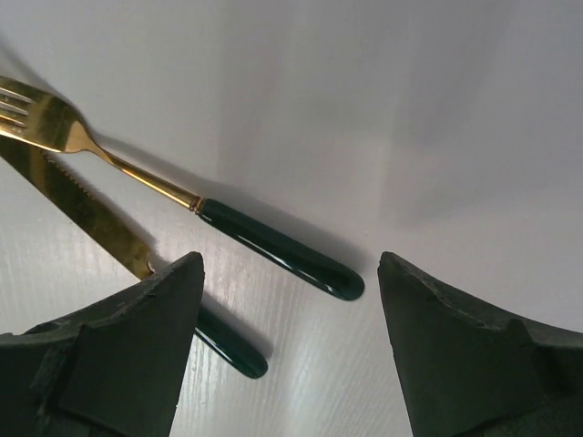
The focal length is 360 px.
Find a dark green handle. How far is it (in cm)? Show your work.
Location: (306, 263)
Edge pixels: (202, 207), (362, 293)
Apparent size = sqrt((362 - 202)**2 + (293 - 207)**2) = 182 px
Real size ~ 8.3 cm
Distance from the camera = focal length * real size / apparent size = 360 * 8.3 / 182 = 16.4 cm
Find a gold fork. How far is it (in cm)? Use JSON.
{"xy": [37, 117], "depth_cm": 13.5}
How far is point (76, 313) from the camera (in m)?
0.086
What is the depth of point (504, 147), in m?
0.141
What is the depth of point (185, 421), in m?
0.238
